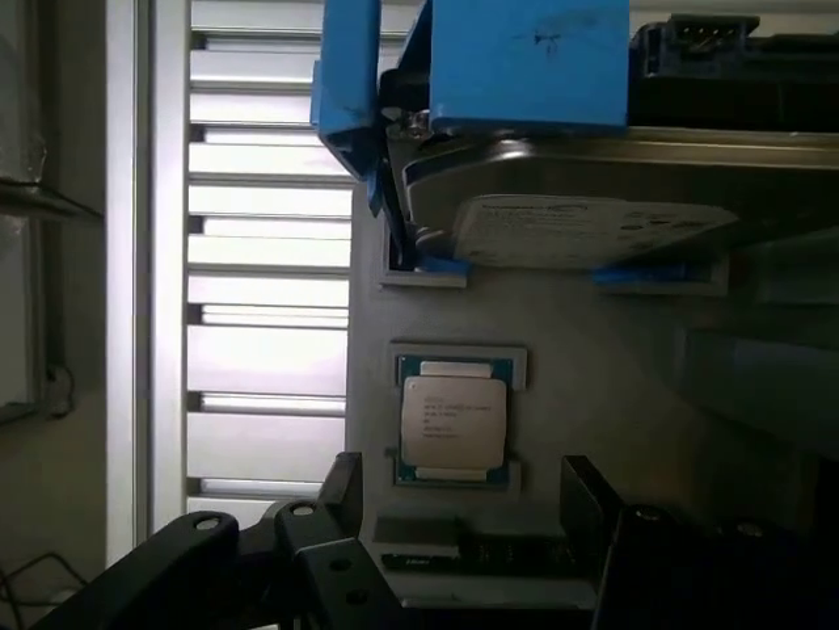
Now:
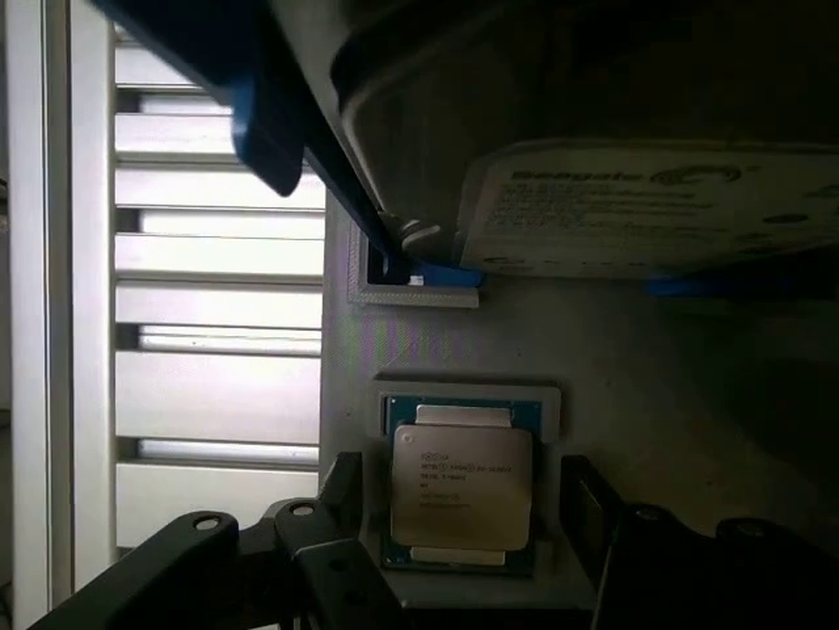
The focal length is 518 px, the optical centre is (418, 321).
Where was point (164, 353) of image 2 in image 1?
[224, 327]
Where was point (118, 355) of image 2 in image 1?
[189, 328]
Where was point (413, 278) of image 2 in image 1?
[418, 268]
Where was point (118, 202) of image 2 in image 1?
[190, 211]
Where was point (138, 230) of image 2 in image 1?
[202, 232]
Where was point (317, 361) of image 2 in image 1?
[344, 332]
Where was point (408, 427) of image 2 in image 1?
[414, 378]
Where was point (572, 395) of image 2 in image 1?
[536, 355]
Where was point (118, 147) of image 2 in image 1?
[190, 169]
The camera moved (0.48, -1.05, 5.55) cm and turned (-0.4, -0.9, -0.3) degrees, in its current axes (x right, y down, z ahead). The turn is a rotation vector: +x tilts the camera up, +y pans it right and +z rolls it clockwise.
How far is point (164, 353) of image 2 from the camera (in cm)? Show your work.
Same point in image 1: (224, 327)
Lens distortion: small
Corrected for the turn = (224, 327) rotated by (0.4, 0.9, 0.3) degrees = (233, 322)
Parallax in x = 233 − 164 = 69 px
Pixels from centre = 233 − 418 = -185 px
Depth = (focal length × move right − pixels from centre × move ahead) ÷ parallax = (518 × 0.48 − (-185) × 5.55) ÷ 69 = (248.64 − (-1026.75)) ÷ 69 = 1275.39 ÷ 69 = 18.5 cm
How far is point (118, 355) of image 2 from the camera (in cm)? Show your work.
Same point in image 1: (189, 328)
Lens distortion: small
Corrected for the turn = (189, 328) rotated by (0.4, 0.9, 0.3) degrees = (199, 323)
Parallax in x = 199 − 118 = 81 px
Pixels from centre = 199 − 418 = -219 px
Depth = (focal length × move right − pixels from centre × move ahead) ÷ parallax = (518 × 0.48 − (-219) × 5.55) ÷ 81 = (248.64 − (-1215.45)) ÷ 81 = 1464.09 ÷ 81 = 18.1 cm
